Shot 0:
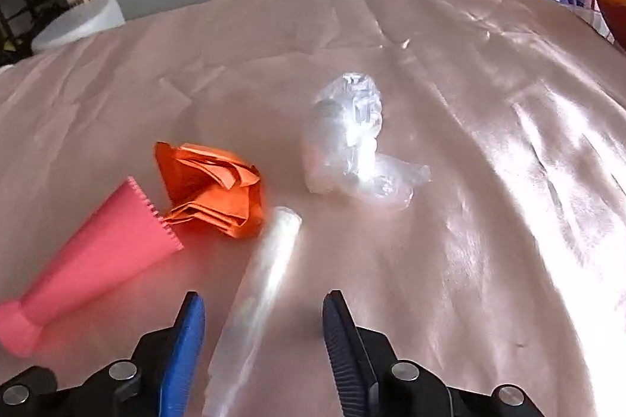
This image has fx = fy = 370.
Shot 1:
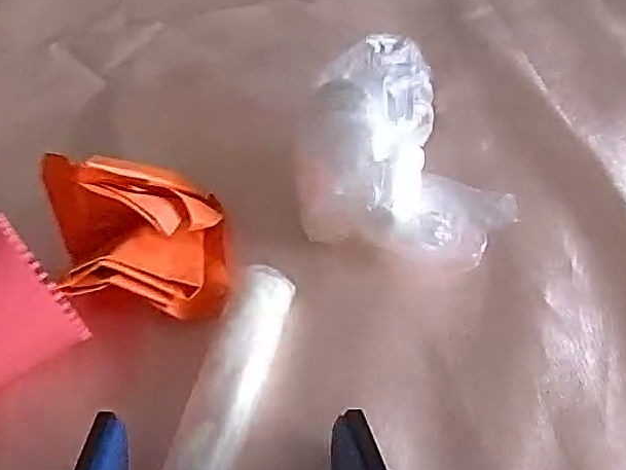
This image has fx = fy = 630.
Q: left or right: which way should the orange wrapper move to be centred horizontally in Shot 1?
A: right
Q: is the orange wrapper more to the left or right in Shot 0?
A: left
